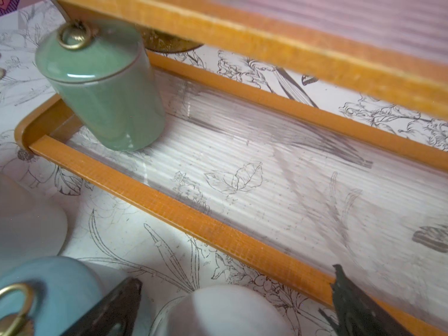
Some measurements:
(1) right or left: where does the white canister seen at 11,225 have to go to get to the green canister seen at 92,60?
Solution: right
(2) Ignoring horizontal offset, is the white canister seen at 11,225 down or up from the green canister seen at 92,60 in the frame?
Solution: down
